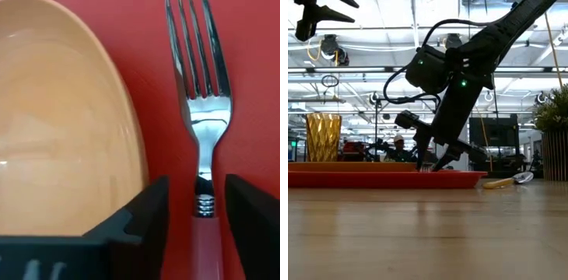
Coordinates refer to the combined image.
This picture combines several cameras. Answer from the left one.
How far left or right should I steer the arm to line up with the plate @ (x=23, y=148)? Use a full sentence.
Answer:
The lateral move that lines the hand up with the plate @ (x=23, y=148) is 11.8 centimeters to the left.
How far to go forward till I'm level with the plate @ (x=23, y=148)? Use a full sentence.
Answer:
Only counting the approach direction, the plate @ (x=23, y=148) is forward of the fingertip plane by 7.3 centimeters.
